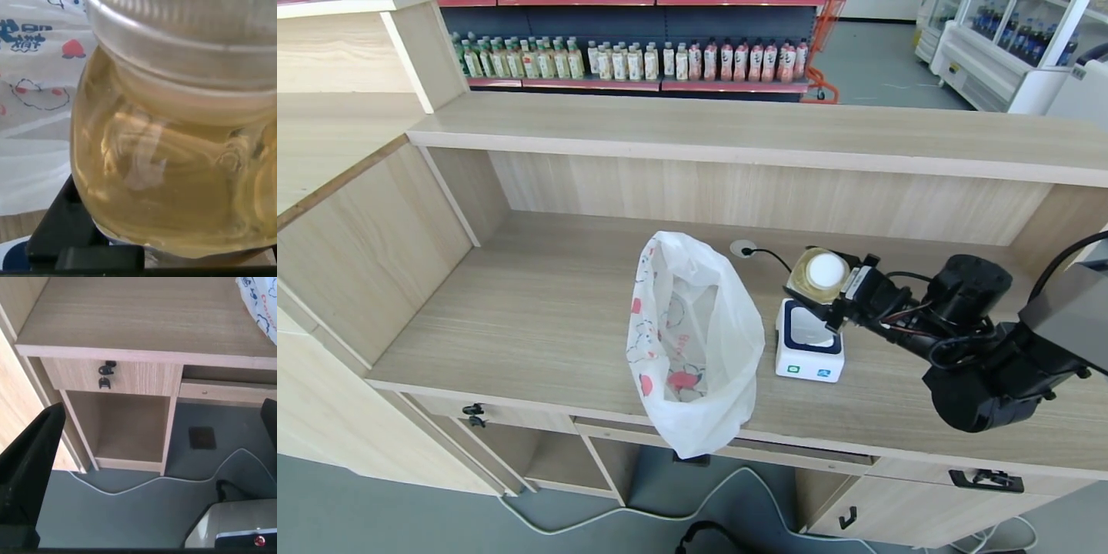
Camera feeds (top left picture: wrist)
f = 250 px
Prompt: What's the distance from my viewpoint to pixel (x=3, y=174)? Reply in plain English.
Response: I'd estimate 0.226 m.

Prompt: is pixel (x=55, y=156) further away than 0.7 m from cam
Response: No.

Prompt: depth from camera for pixel (x=13, y=171)
Reply in plain English.
Response: About 0.236 m.

Prompt: distance camera pixel (x=68, y=60)
Reply in plain English.
Response: The depth is 0.336 m.

Prompt: Please compute the straight-line distance between pixel (x=53, y=86) and pixel (x=13, y=171). Reply in plain English.
Response: About 0.143 m apart.

Prompt: From where this photo was taken, how far away is pixel (x=53, y=86)? Reply in plain English.
Response: Maybe 0.340 m.

Prompt: From the camera's point of view, how much farther is pixel (x=49, y=17) than pixel (x=43, y=201)? Reply in plain English.
Response: Pixel (x=49, y=17) sits 0.067 m further back.

